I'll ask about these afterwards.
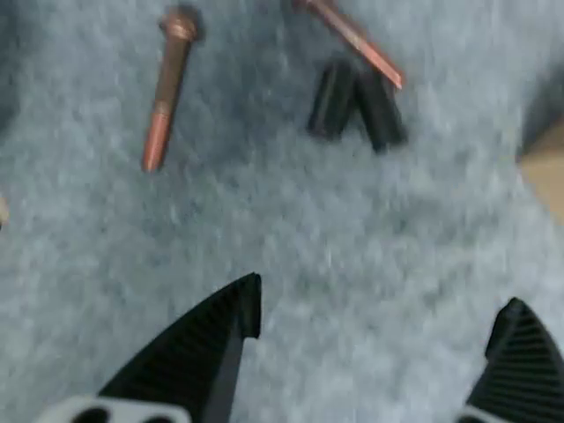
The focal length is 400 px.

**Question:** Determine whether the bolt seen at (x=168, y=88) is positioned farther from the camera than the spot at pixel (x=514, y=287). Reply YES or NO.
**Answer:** NO.

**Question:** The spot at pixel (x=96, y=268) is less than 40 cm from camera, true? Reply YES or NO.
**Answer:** YES.

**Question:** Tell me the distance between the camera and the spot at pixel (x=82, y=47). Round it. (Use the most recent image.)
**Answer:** Roughly 19 cm.

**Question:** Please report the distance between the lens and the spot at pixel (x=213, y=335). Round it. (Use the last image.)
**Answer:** Roughly 10 cm.

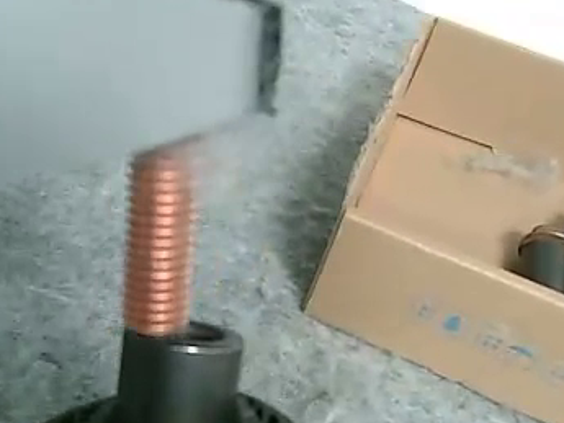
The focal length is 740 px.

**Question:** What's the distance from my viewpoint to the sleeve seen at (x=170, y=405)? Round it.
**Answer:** Roughly 11 cm.

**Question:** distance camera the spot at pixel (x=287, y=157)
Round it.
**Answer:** Roughly 34 cm.

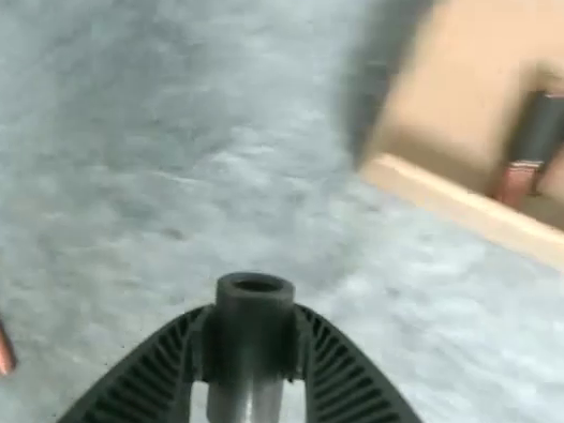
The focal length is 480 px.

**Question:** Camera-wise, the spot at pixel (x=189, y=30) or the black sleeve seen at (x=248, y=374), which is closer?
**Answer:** The black sleeve seen at (x=248, y=374).

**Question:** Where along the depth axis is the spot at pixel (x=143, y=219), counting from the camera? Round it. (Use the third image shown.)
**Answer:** Roughly 24 cm.

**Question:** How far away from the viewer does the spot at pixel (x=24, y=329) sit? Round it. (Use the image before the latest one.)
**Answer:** Roughly 23 cm.

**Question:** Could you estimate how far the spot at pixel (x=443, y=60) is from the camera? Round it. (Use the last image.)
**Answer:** Roughly 24 cm.

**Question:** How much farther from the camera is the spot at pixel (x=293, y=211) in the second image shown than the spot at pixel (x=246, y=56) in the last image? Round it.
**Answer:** 7 cm.

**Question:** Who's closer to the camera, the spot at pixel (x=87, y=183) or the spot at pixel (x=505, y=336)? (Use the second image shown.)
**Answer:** The spot at pixel (x=505, y=336).

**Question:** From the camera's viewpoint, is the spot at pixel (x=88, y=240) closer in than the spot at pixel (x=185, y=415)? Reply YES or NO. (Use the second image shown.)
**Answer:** NO.

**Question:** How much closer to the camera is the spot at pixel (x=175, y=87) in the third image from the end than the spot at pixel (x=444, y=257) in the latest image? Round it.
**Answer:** 6 cm.

